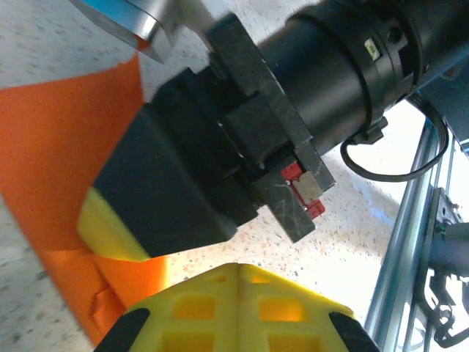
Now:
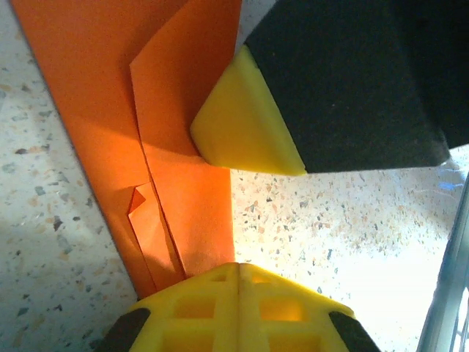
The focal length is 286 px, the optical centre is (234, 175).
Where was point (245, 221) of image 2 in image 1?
hidden
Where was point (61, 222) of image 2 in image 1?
[18, 336]
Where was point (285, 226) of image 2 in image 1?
hidden
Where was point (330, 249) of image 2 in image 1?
hidden
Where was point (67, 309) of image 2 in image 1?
out of view
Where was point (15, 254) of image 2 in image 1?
out of view
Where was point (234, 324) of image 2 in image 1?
on the gripper
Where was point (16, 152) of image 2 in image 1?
out of view
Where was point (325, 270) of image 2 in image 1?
hidden
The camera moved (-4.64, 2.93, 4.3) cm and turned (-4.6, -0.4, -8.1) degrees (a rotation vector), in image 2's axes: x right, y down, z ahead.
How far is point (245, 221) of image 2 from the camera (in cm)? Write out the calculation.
Same point in image 1: hidden, so can't triangulate
Estimated depth ~ 10.8 cm
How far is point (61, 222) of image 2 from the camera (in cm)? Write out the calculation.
Same point in image 1: (18, 336)
Lens distortion: small
Without the rotation = (18, 336) rotated by (4.6, 0.4, 8.1) degrees = (11, 276)
Disparity in y = 276 - 222 = 54 px
Pixels from centre = 276 - 175 = 101 px
Depth = (focal length * move down - pixels from centre * move ahead) / disparity = (286 * 2.93 - 101 * 4.3) / 54 = (837.98 - 434.3) / 54 = 403.68 / 54 = 7.5 cm
